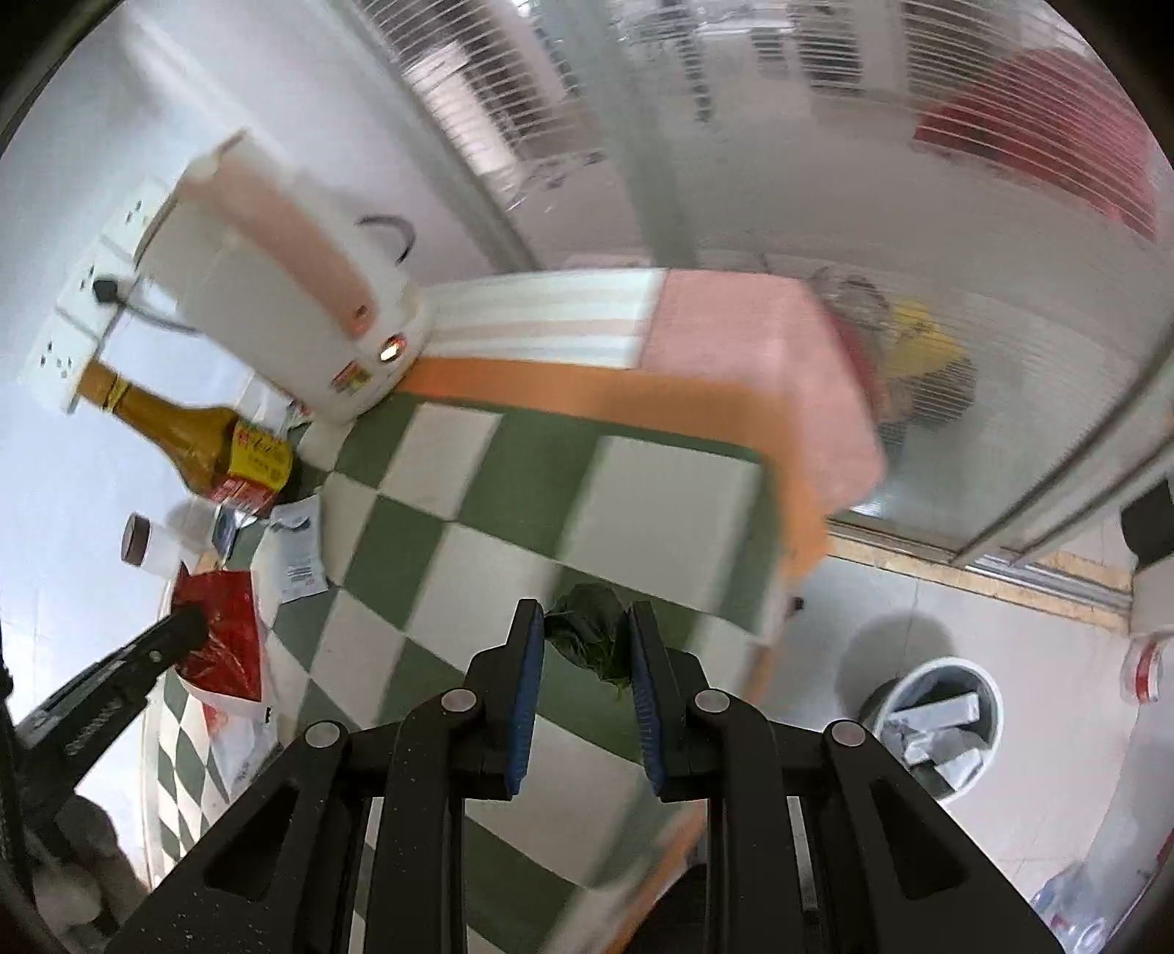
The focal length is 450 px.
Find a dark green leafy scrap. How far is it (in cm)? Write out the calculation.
Location: (591, 635)
Opposite edges: (588, 581), (588, 670)
Span in the image = 670 - 581 = 89 px
Real span ≈ 2.6 cm
Distance = focal length × real span / span in the image = 450 × 2.6 / 89 = 13.1 cm
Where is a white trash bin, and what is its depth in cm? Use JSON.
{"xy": [936, 722], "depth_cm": 52.0}
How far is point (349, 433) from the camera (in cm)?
32.5
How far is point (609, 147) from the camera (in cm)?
28.6
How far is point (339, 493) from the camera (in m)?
0.30
